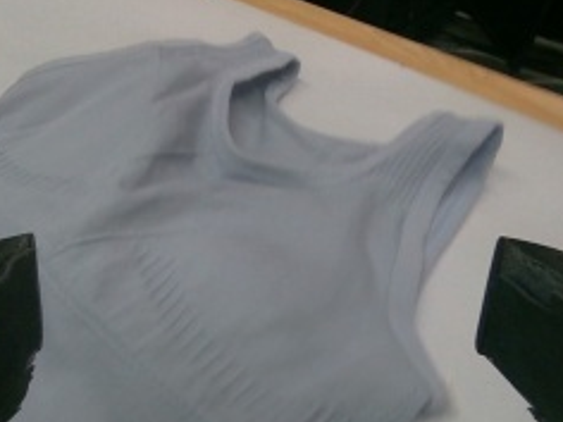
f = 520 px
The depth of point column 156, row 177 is 28 cm.
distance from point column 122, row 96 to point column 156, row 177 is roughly 7 cm
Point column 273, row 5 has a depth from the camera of 61 cm.
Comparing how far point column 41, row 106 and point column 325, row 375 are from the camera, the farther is point column 41, row 106.
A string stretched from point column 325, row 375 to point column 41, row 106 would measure 23 cm.
